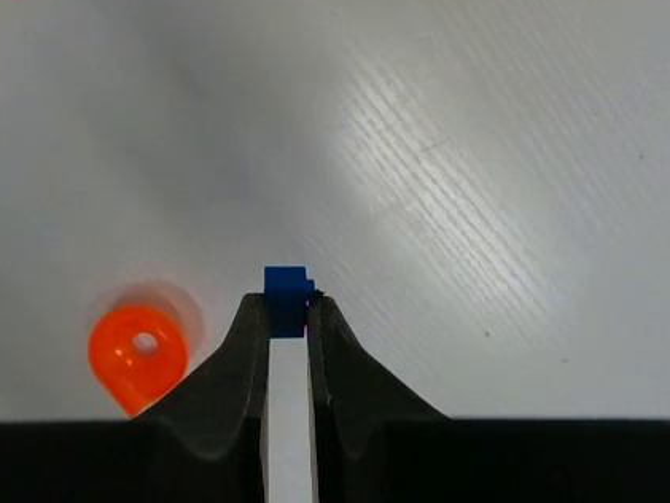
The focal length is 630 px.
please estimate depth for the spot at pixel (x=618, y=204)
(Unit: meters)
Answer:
~0.296 m
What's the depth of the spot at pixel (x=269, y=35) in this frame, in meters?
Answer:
~0.274 m
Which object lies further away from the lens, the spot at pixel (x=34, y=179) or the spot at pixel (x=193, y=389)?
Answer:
the spot at pixel (x=34, y=179)
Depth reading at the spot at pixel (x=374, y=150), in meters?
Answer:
~0.287 m
